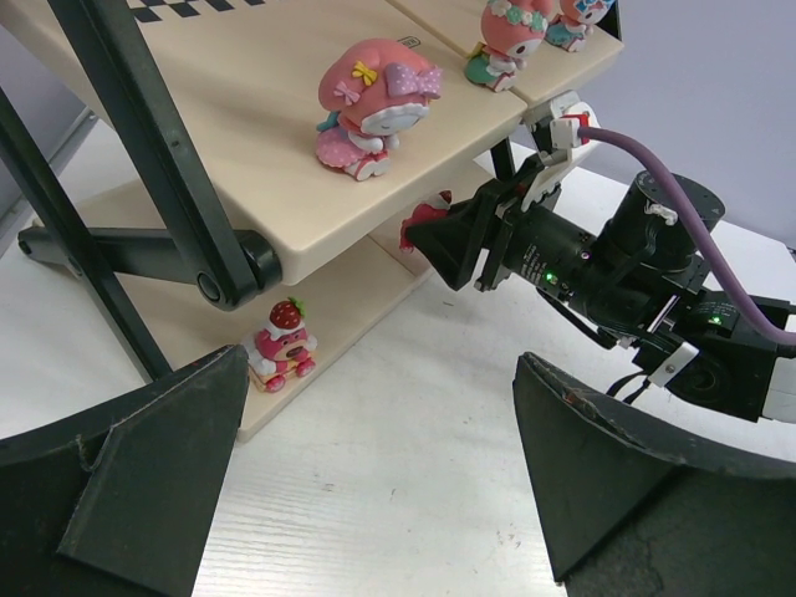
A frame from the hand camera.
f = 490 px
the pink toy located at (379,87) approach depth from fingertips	10 cm
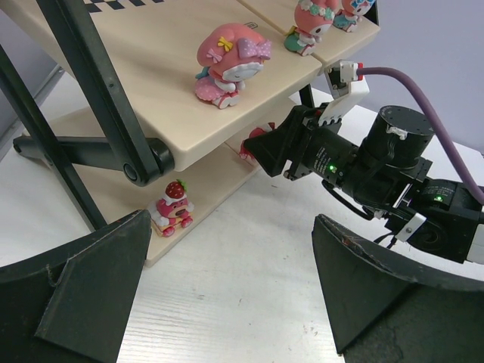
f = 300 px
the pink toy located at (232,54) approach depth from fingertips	11 cm
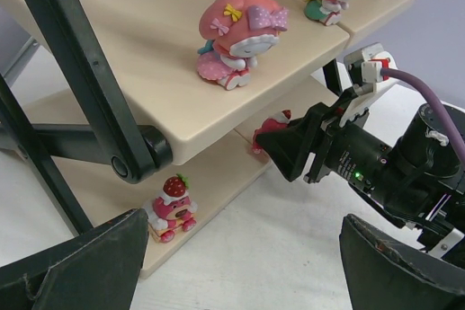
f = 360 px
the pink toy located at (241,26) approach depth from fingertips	10 cm
